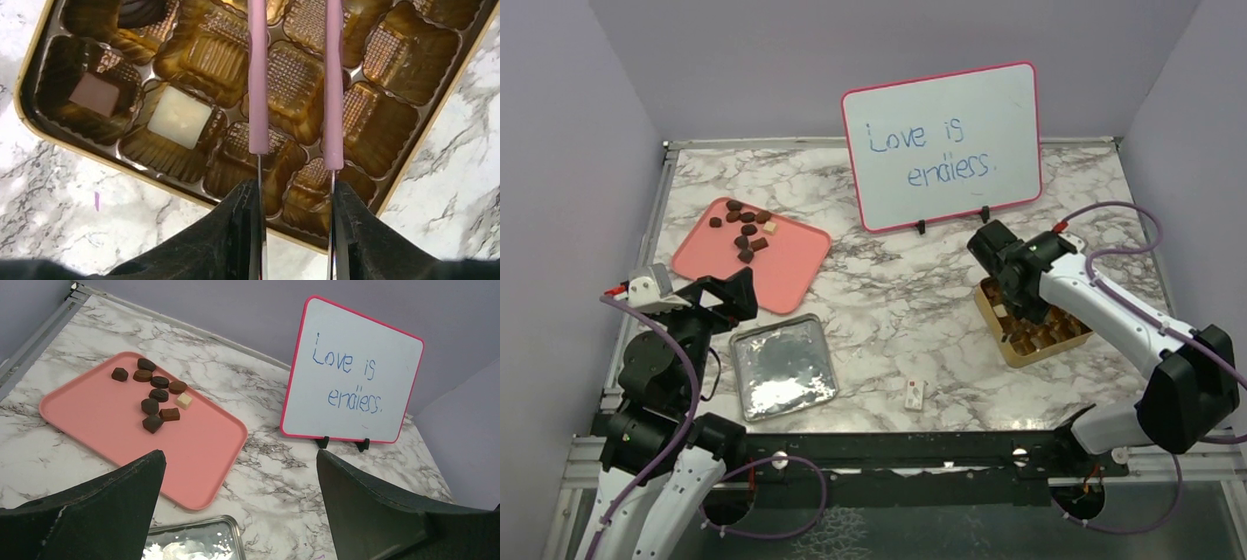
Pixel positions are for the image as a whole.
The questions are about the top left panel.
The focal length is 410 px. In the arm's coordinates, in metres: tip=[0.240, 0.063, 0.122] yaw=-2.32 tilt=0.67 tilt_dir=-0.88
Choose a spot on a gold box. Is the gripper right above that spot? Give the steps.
Gold box: pixel (401, 50)
Where the gripper would land: (287, 139)
Offset right in the image ≈ 0.070 m
Offset up in the image ≈ 0.048 m
Image right, in the arm's axes = (cos(yaw), sin(yaw)) = (cos(-2.32), sin(-2.32)) = (-0.681, -0.732)
Image up, in the arm's axes = (-sin(yaw), cos(yaw)) = (0.732, -0.681)
Move = offset right · image right + offset up · image up = 0.070 · (-0.681, -0.732) + 0.048 · (0.732, -0.681) = (-0.013, -0.084) m
New position = tip + move = (0.240, 0.063) + (-0.013, -0.084) = (0.227, -0.021) m
Distance to move = √((-0.013)² + (-0.084)²) = 0.085 m
Lined up (within 0.02 m)? 0.085 ≥ 0.02, so no
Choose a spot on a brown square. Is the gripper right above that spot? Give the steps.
Brown square: pixel (95, 95)
Where the gripper would land: (287, 139)
Offset right in the image ≈ -0.093 m
Offset up in the image ≈ 0.030 m
Image right, in the arm's axes = (cos(yaw), sin(yaw)) = (cos(-2.32), sin(-2.32)) = (-0.681, -0.732)
Image up, in the arm's axes = (-sin(yaw), cos(yaw)) = (0.732, -0.681)
Move = offset right · image right + offset up · image up = -0.093 · (-0.681, -0.732) + 0.030 · (0.732, -0.681) = (0.085, 0.048) m
New position = tip + move = (0.240, 0.063) + (0.085, 0.048) = (0.325, 0.111) m
Distance to move = √(0.085² + 0.048²) = 0.098 m
Lined up (within 0.02 m)? 0.098 ≥ 0.02, so no
